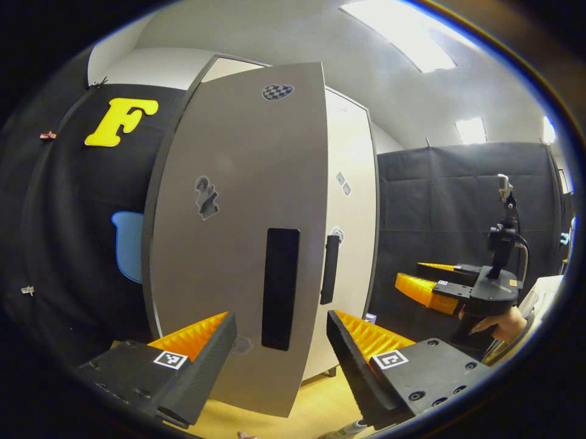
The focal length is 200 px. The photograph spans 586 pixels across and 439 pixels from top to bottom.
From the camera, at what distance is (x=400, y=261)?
112.4 cm

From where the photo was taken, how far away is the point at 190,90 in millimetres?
289

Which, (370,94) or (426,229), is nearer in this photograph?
(426,229)

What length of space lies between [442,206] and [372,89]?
66.92 inches

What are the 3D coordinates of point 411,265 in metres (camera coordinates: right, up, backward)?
(0.766, -0.329, -1.057)

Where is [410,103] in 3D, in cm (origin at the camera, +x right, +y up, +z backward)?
(141.4, 155.8, -160.0)

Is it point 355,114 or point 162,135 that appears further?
point 162,135

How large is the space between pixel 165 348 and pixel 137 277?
721 mm

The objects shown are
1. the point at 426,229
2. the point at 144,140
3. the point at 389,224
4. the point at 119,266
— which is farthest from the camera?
the point at 389,224

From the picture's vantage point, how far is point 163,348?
0.068 meters

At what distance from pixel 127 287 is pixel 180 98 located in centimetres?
99.0

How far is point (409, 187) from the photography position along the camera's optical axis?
1.171 meters

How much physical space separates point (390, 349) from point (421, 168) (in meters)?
1.429

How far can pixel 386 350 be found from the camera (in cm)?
7.5

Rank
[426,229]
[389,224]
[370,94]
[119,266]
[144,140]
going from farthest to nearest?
[370,94], [389,224], [426,229], [144,140], [119,266]

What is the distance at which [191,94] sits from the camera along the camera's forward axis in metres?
0.284

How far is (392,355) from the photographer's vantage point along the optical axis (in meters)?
0.063

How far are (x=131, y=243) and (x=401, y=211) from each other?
1.497 metres

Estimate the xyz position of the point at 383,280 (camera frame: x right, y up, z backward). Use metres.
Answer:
(0.621, -0.465, -1.177)

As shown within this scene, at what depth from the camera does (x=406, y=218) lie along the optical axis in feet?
3.780

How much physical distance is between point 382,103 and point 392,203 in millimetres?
1627

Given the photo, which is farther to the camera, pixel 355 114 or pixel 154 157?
pixel 154 157

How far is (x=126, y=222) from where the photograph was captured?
20.64 inches
